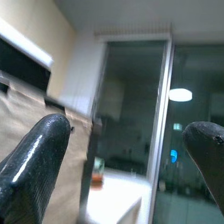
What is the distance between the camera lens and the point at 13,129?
1.085 feet

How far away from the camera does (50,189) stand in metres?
0.078

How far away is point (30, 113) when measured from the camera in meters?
0.368

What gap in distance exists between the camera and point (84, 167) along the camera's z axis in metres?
0.613

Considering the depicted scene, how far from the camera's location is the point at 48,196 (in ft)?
0.252

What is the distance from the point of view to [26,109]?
1.174 feet

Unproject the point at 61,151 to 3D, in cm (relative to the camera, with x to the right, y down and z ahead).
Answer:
(-2.1, 1.7, 8.0)

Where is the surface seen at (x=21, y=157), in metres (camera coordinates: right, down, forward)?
(-0.029, 0.015, 0.060)

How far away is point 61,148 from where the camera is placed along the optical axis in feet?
0.261

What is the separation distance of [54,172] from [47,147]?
1.2cm

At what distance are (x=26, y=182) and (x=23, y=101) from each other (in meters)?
0.340

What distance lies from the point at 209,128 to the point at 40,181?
7.1 centimetres

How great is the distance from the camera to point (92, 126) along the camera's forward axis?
63.1cm

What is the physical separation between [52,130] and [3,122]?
0.935 feet

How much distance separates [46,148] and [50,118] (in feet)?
0.067

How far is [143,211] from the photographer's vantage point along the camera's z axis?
111.5cm

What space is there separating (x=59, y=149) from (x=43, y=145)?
0.010 m

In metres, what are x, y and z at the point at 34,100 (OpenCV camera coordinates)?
(-0.160, -0.023, 0.388)
